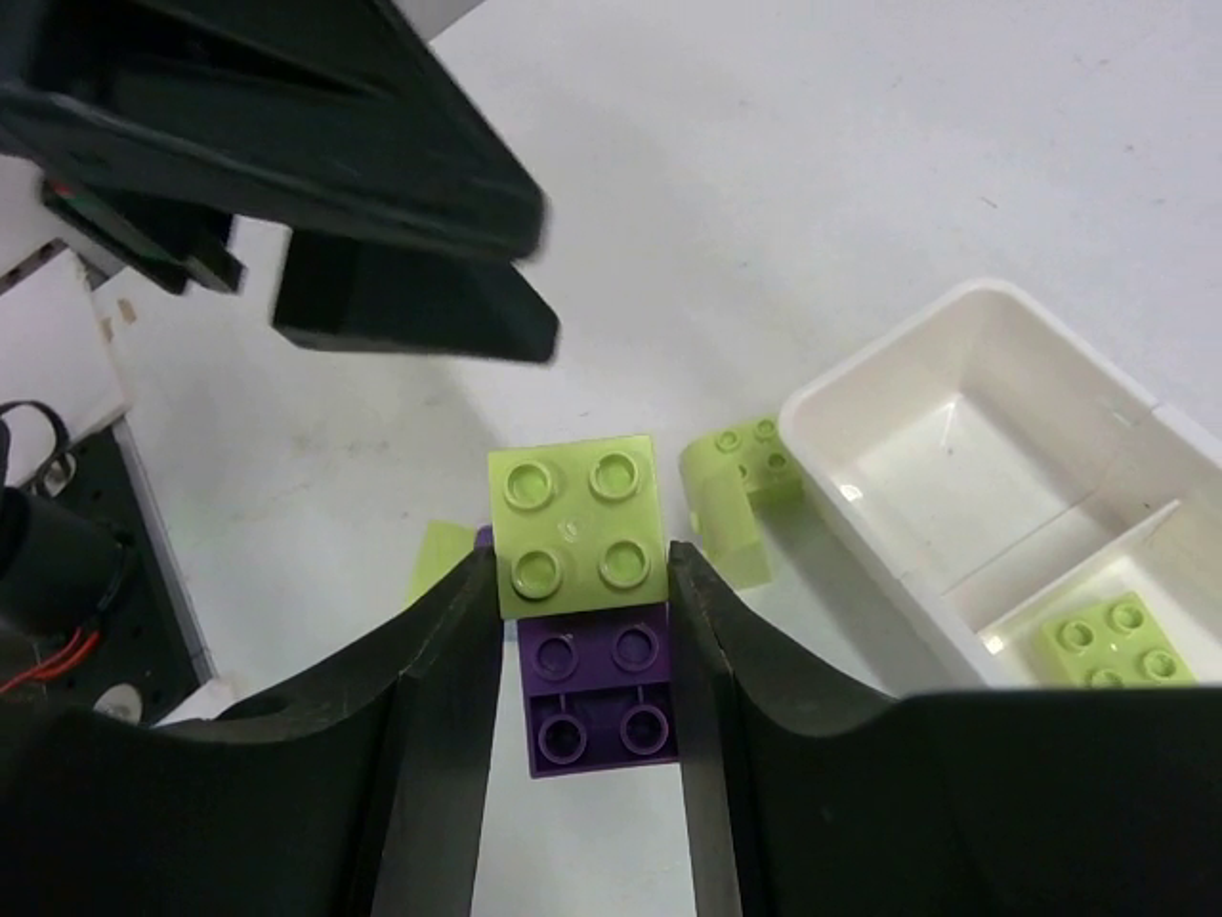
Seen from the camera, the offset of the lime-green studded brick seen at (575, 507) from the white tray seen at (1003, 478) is 15.7 centimetres left, 0.2 centimetres down and 15.0 centimetres back.
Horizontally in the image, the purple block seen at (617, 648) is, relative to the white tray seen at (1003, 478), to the left.
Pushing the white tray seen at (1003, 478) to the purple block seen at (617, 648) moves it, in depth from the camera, closer
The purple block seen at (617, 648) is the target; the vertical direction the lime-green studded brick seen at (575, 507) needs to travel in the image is down.
